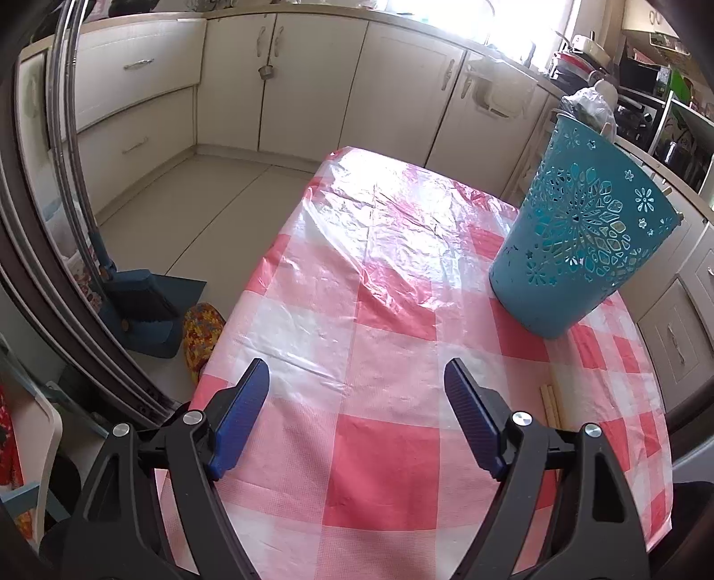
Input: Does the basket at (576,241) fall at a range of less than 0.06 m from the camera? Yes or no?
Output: No.
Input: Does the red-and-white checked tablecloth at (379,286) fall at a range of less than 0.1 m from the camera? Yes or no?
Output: No.
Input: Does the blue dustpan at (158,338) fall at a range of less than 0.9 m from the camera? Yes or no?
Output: Yes.
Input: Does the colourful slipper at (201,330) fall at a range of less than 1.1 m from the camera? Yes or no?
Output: Yes.
